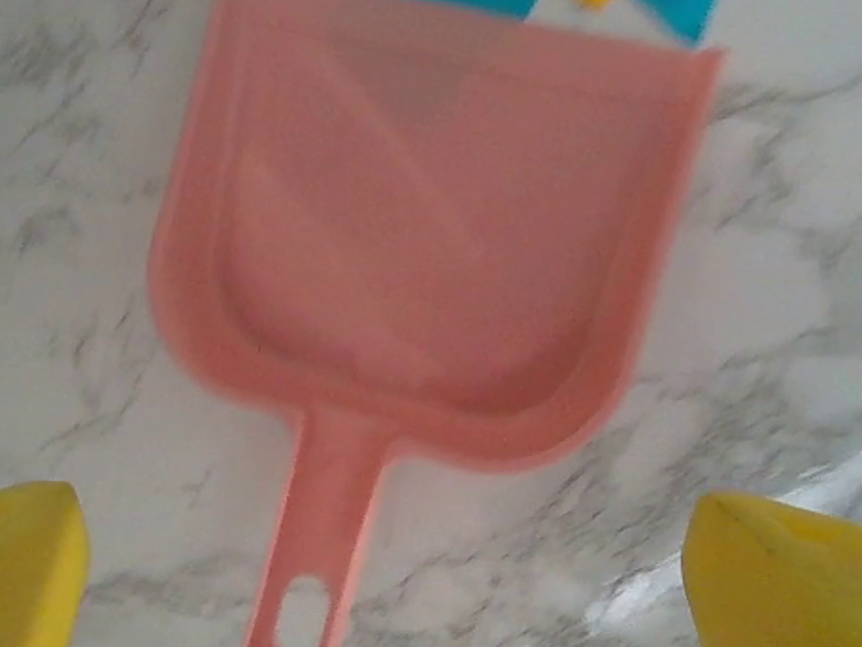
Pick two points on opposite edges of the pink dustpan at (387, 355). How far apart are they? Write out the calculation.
Real span ≈ 13.2 cm
Opposite edges: (150, 294), (610, 413)
Apparent span = sqrt((610 - 150)^2 + (413 - 294)^2) = 475 px
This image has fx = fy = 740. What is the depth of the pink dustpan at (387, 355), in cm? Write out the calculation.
Depth = focal length * real span / apparent span = 740 * 13.2 / 475 = 20.6 cm
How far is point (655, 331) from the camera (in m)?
0.22
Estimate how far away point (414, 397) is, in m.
0.23
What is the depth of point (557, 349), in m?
0.22
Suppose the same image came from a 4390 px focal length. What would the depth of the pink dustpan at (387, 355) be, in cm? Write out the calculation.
Depth = focal length * real span / apparent span = 4390 * 13.2 / 475 = 122.0 cm
